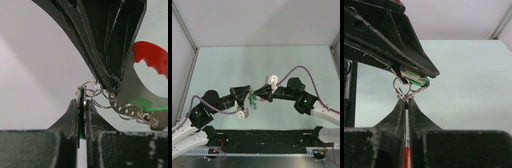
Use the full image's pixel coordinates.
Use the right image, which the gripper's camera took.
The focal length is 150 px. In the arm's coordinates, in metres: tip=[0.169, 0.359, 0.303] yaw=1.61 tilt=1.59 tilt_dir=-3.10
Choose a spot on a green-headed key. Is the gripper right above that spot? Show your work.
Green-headed key: pixel (414, 76)
Spot straight below the gripper: (393, 166)
Offset right in the picture ≈ 0.004 m
Offset up in the picture ≈ 0.012 m
Picture right, in the arm's axes = (cos(yaw), sin(yaw)) = (cos(1.61), sin(1.61)) = (-0.039, 0.999)
Picture up, in the arm's axes = (-sin(yaw), cos(yaw)) = (-0.999, -0.039)
Move = offset right * picture right + offset up * picture up = 0.004 * (-0.039, 0.999) + 0.012 * (-0.999, -0.039) = (-0.012, 0.004) m
Goal = tip + move = (0.169, 0.359) + (-0.012, 0.004) = (0.157, 0.363) m
Length of the move = sqrt((-0.012)^2 + 0.004^2) = 0.013 m
Lined up (within 0.02 m)? 0.013 < 0.02, so yes
